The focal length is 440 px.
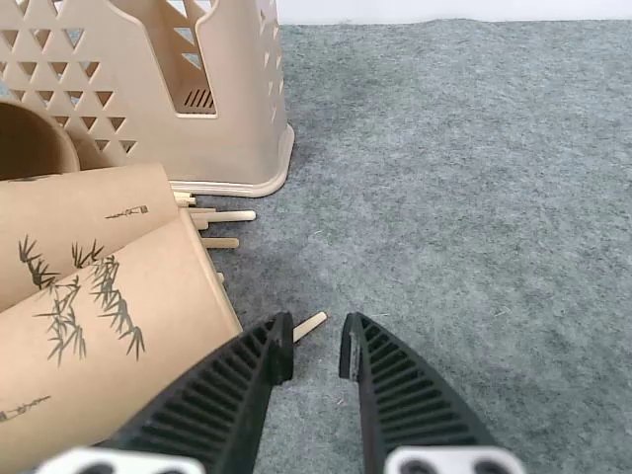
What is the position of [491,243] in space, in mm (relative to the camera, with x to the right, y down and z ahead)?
(89, 3, 240)

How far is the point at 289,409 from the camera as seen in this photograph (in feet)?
0.620

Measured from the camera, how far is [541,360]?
19.7 cm

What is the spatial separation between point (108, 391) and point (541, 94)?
0.329 m

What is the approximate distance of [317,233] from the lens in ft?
0.819

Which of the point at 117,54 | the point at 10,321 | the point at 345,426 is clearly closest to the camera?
the point at 10,321

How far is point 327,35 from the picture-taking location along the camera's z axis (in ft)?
1.314

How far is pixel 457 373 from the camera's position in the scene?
0.640 feet

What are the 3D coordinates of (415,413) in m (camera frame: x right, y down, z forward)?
(0.018, 0.035, 0.090)

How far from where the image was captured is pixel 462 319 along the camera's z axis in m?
0.211

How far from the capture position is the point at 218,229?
0.837ft

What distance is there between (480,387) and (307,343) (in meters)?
0.078

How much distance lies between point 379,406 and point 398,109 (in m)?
0.267

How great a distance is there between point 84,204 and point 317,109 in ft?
0.636

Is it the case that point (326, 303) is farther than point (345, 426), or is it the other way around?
point (326, 303)

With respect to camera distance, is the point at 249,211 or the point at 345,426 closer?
the point at 345,426

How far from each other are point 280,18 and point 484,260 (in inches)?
12.60

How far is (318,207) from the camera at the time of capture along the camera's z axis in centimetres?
26.2

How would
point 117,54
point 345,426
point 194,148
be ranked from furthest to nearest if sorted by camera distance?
point 194,148 > point 117,54 > point 345,426

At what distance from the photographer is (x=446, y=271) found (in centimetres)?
23.0

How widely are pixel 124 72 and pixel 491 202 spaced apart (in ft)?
0.672

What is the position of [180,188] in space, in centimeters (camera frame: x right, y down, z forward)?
(-8.9, -3.0, 27.0)

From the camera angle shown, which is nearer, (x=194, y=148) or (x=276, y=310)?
(x=276, y=310)
